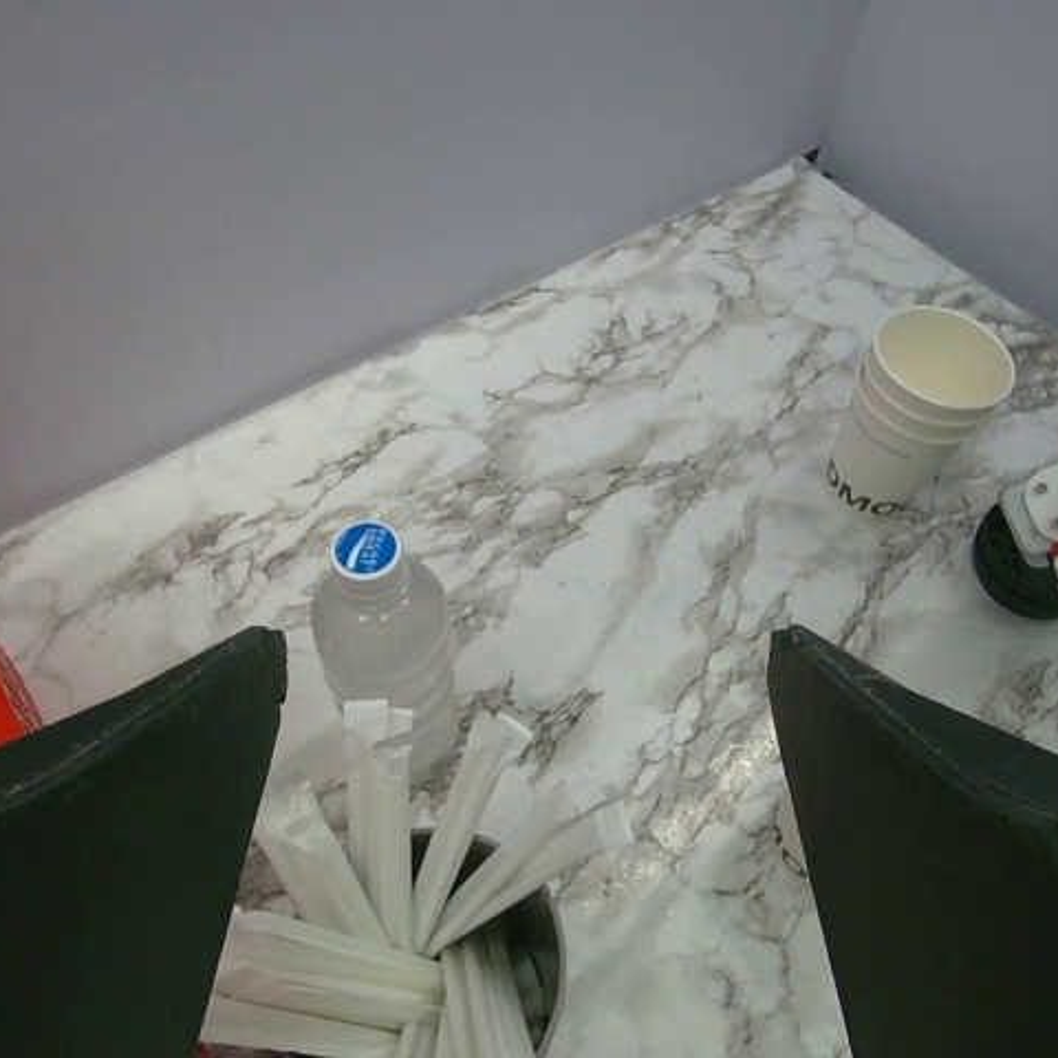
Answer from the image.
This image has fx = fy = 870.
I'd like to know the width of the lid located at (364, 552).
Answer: 2.7 cm
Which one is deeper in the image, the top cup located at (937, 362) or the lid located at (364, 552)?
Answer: the top cup
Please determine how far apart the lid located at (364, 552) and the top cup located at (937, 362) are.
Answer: 41.2 cm
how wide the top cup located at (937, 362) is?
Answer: 8.6 cm
